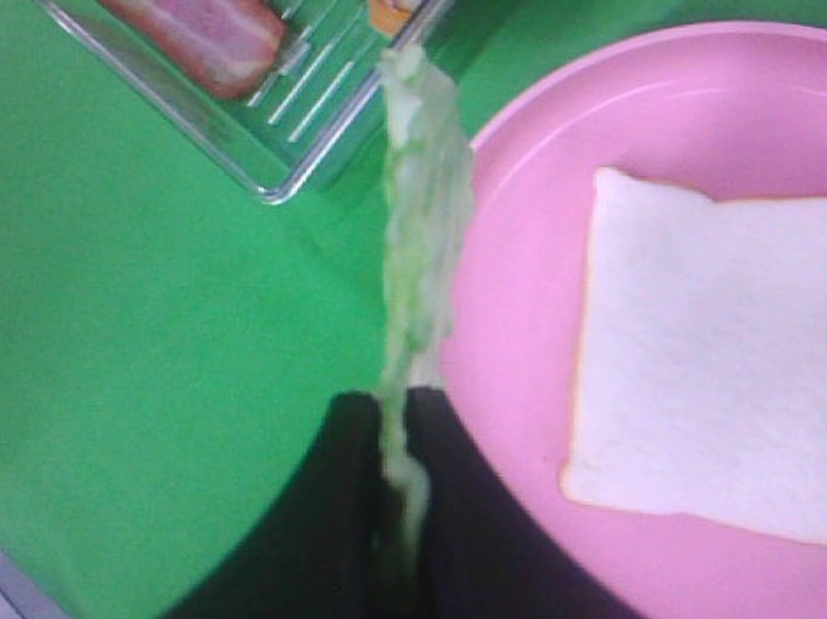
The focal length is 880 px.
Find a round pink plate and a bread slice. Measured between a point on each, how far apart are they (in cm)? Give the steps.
Round pink plate: at (725, 109), depth ≈ 27.9 cm
Bread slice: at (761, 391), depth ≈ 25.6 cm
Gap in the image plane ≈ 8.4 cm
Depth gap = 27.9 − 25.6 = 2.3 cm
Straight-line distance = √(gap in the image plane² + depth gap²) = √(8.4² + 2.3²) = 8.7 cm
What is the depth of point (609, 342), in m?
0.269
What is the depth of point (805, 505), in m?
0.252
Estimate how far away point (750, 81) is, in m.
0.275
